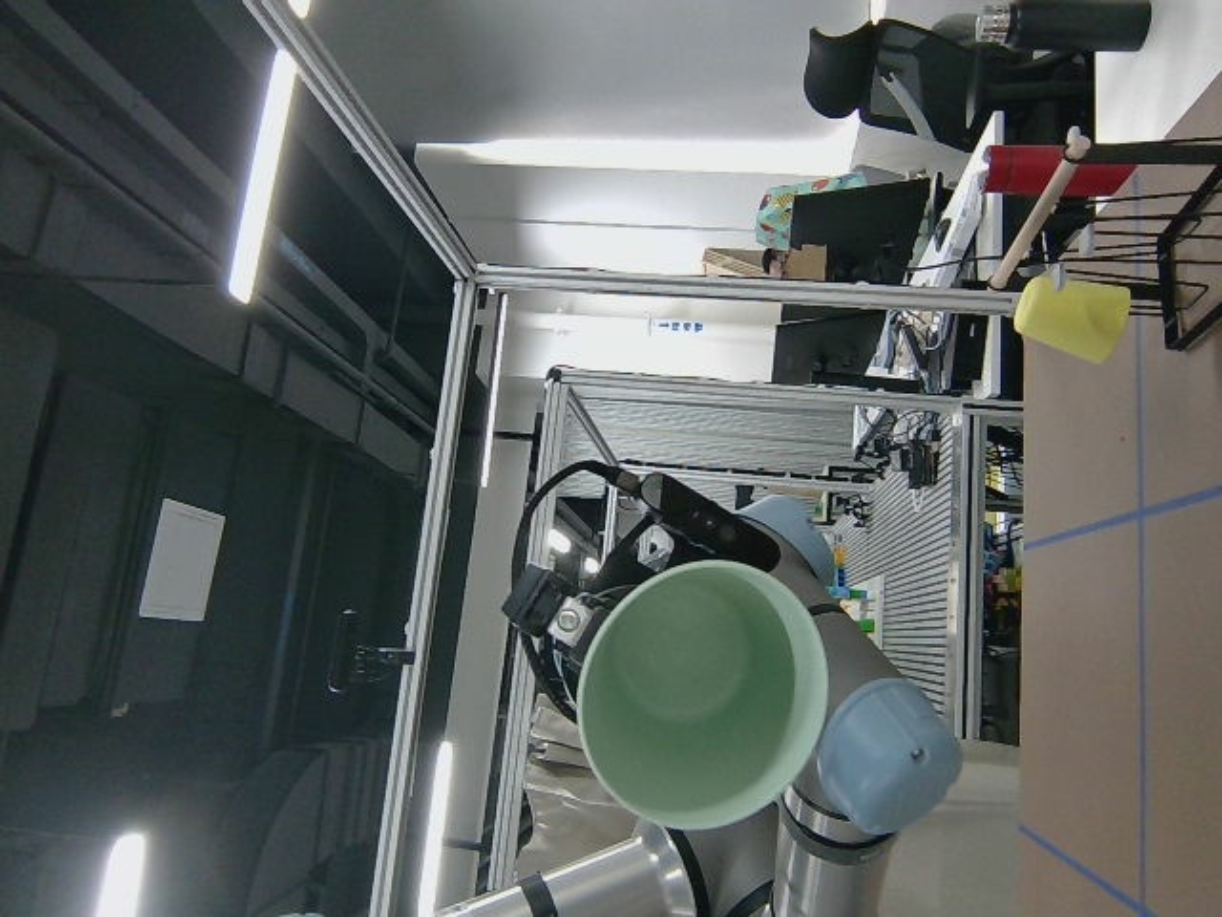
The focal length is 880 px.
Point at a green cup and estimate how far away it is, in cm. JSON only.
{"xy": [701, 692], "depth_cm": 37.3}
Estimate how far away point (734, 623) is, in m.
0.367
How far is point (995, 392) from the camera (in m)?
2.018
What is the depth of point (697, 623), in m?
0.367
